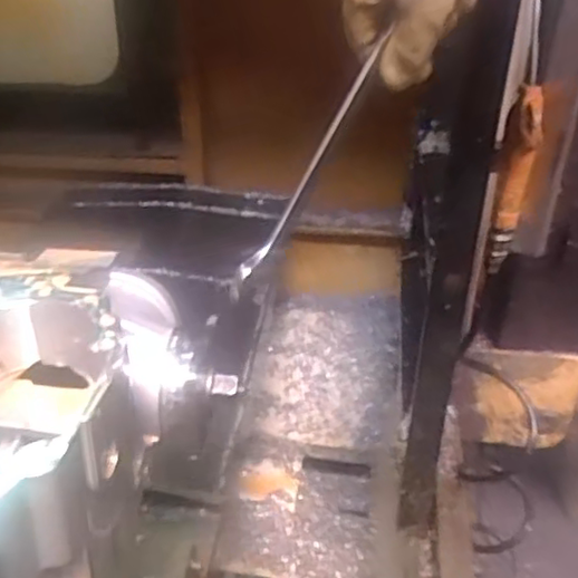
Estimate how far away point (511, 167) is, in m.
0.679
